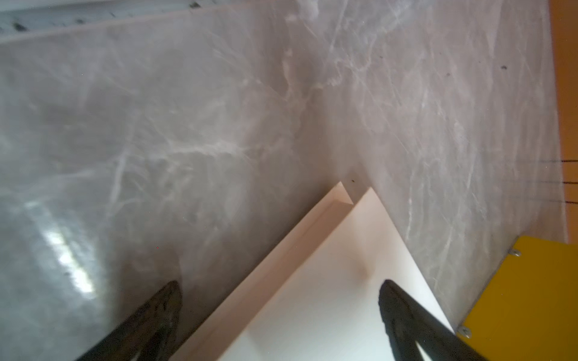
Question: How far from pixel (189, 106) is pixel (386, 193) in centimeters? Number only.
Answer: 14.6

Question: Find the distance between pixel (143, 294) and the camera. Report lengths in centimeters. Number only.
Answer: 9.1

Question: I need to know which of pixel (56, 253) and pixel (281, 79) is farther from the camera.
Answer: pixel (281, 79)

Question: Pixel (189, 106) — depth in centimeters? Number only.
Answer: 9.8

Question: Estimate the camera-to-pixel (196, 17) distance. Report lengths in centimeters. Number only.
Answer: 9.8

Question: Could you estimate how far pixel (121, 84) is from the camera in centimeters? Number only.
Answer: 8.6

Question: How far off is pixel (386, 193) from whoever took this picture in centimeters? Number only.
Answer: 15.7

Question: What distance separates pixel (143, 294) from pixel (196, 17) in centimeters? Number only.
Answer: 12.3

